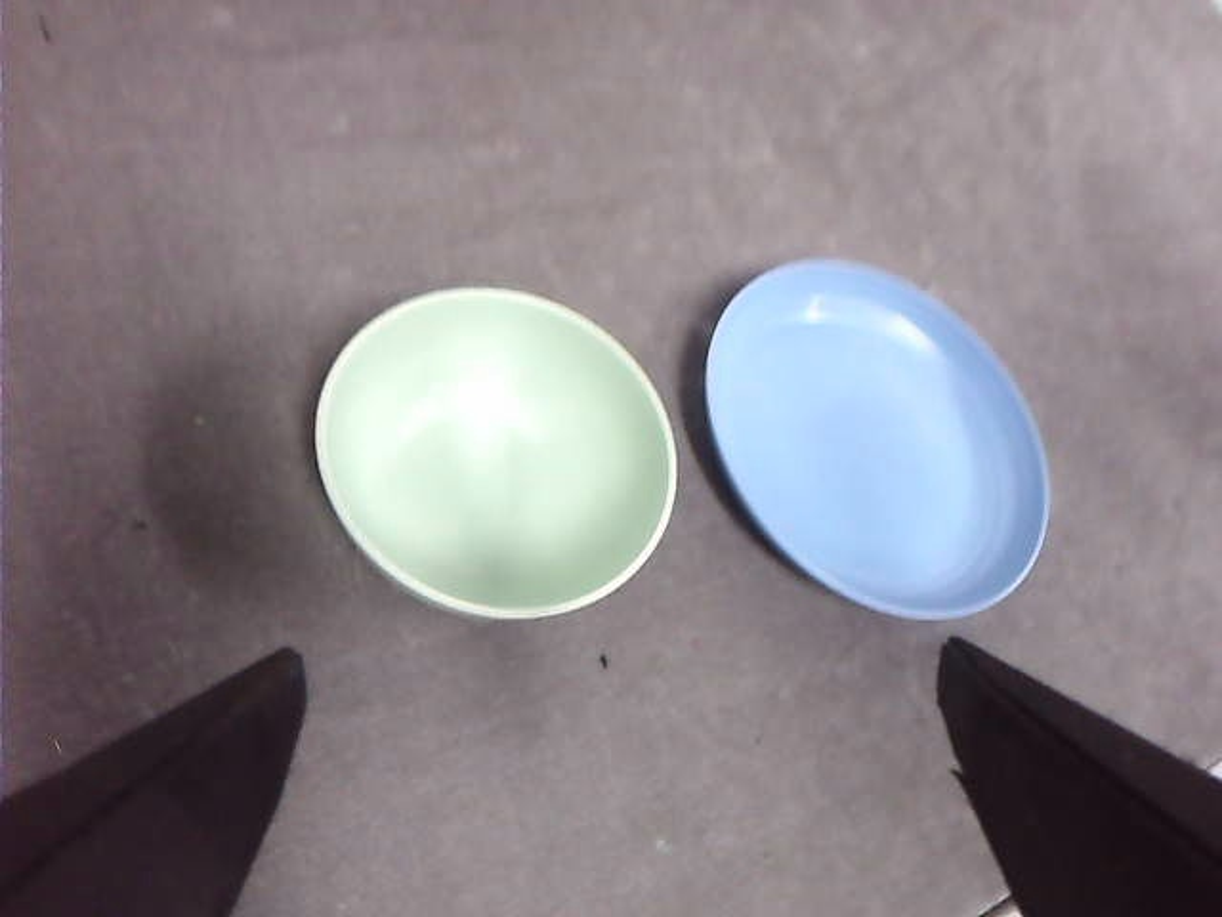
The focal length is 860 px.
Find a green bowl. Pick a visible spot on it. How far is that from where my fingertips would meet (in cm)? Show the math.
Where the fingertips would meet: at (632, 667), depth ~ 12.3 cm
Green bowl: at (493, 440), depth ~ 37.6 cm
Forward = object depth - fingertip depth = 37.6 - 12.3 = 25.3 cm
Right of the fingertips ~ -5.8 cm
Down from the fingertips ~ -3.8 cm
Straight-line distance = sqrt(forward**2 + right**2 + down**2) = sqrt(25.3**2 + (-5.8)**2 + (-3.8)**2) = 26.2 cm
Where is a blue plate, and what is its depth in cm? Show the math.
Pixel: (881, 447)
Opposite edges: (734, 298), (1019, 583)
Size in the image = sqrt((1019 - 734)**2 + (583 - 298)**2) = 403 px
Actual size ~ 19.7 cm
Distance from the camera = focal length * actual size / size in the image = 860 * 19.7 / 403 = 42.0 cm
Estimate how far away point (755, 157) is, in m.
0.53
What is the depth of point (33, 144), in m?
0.37
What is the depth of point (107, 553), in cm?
31.1
